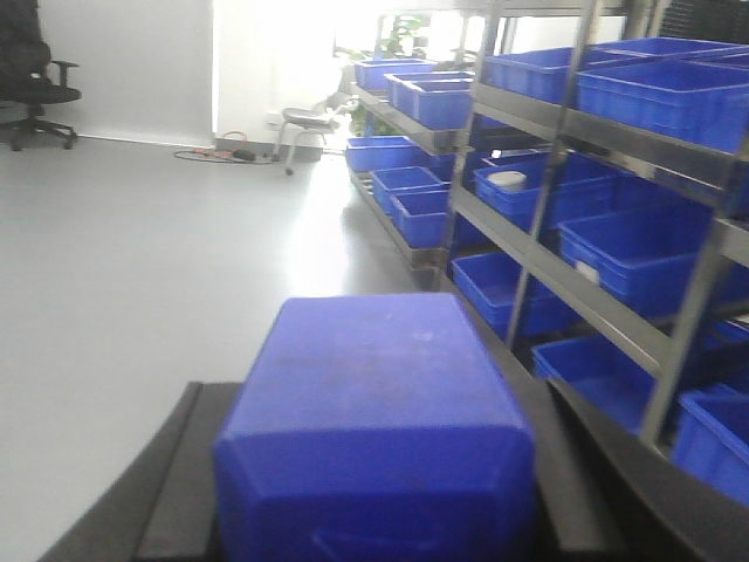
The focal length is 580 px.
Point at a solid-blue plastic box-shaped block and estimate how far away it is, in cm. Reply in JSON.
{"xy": [376, 439], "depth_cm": 7.3}
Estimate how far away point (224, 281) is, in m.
2.377
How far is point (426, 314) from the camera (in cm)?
10.6
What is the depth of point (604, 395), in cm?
169.9
